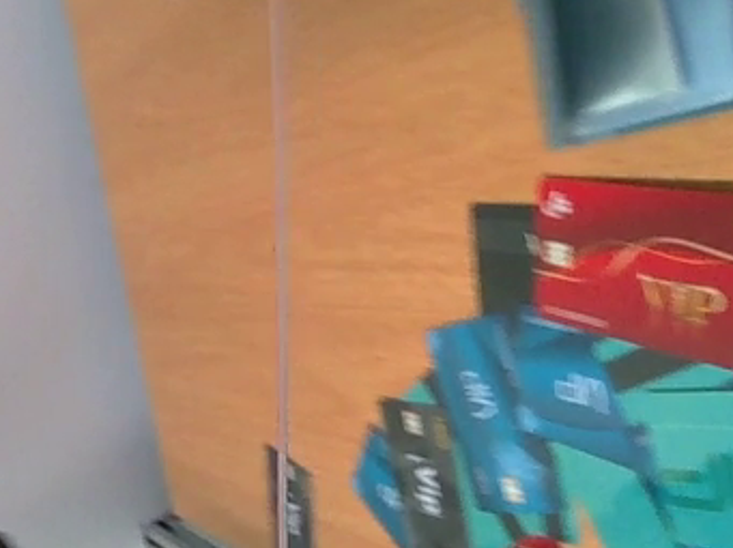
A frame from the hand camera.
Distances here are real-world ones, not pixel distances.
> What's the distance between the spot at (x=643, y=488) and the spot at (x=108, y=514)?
About 597 millimetres.
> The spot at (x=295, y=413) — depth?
About 521 millimetres.
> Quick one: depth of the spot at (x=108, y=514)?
About 776 millimetres.
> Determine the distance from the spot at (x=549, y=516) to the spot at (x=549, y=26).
About 196 millimetres.
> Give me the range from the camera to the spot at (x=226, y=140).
About 523 millimetres.
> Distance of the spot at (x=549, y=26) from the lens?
About 297 millimetres.
